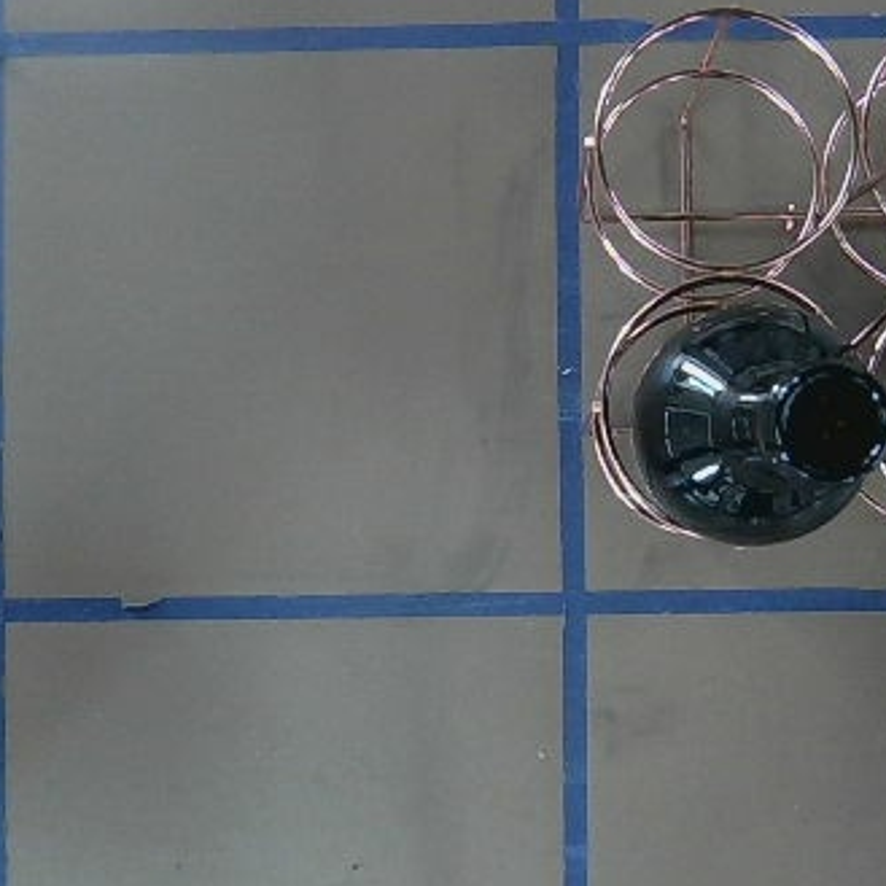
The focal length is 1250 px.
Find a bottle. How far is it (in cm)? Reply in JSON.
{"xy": [760, 421], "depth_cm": 27.9}
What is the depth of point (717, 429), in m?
0.335
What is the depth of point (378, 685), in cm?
52.3
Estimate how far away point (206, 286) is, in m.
0.524
